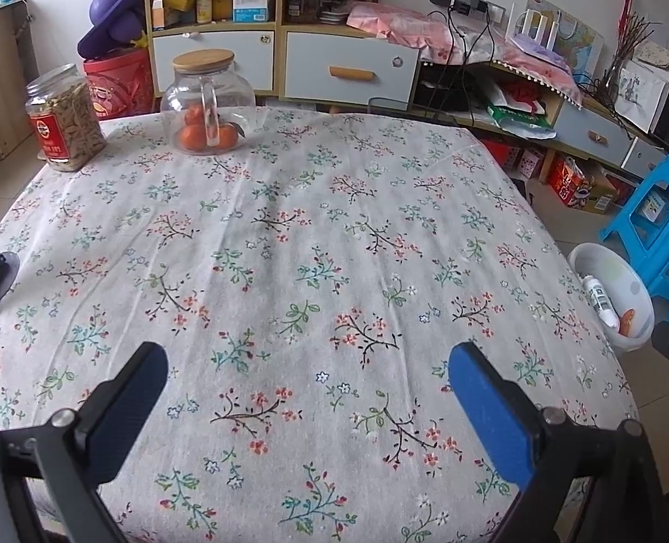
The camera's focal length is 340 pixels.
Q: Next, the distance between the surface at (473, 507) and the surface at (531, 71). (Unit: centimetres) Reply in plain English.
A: 114.7 centimetres or so.
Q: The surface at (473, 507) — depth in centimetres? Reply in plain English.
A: Somewhere near 18.0 centimetres.
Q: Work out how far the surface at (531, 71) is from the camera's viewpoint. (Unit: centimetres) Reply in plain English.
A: That's 80.2 centimetres.
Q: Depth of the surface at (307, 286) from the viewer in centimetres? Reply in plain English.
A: It's 29.6 centimetres away.
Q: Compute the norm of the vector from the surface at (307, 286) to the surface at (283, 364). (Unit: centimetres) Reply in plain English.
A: About 7.8 centimetres, straight-line.
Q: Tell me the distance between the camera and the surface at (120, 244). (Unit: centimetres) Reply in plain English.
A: The camera is 29.0 centimetres from the surface at (120, 244).
